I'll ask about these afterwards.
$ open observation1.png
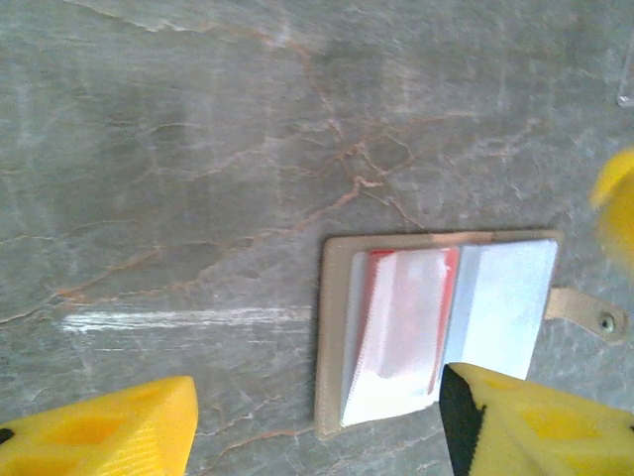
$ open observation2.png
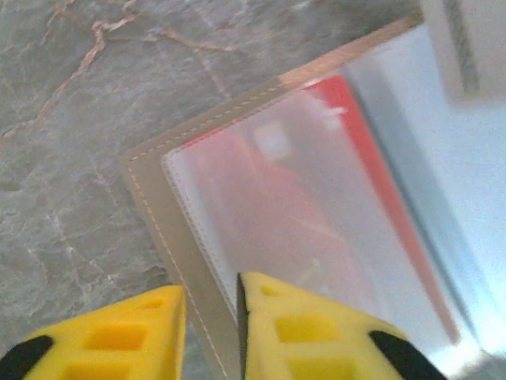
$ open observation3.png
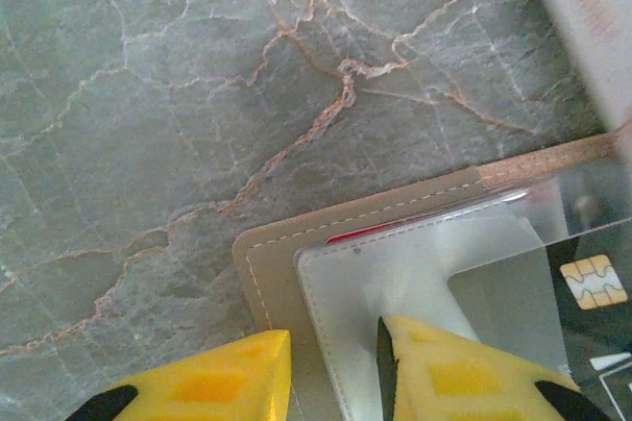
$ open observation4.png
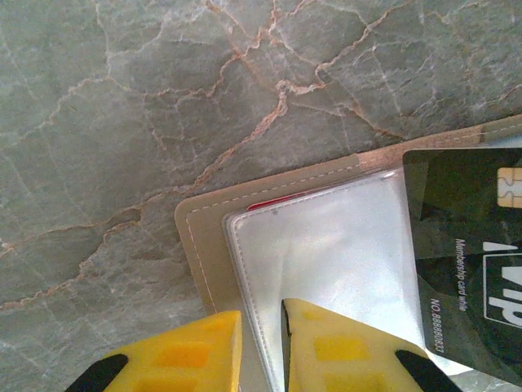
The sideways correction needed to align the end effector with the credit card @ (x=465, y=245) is 59 mm to the right.
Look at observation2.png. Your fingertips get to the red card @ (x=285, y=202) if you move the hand 23 mm to the right, 11 mm up and 26 mm forward.
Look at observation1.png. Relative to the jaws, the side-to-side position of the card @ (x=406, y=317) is 46 mm to the right.
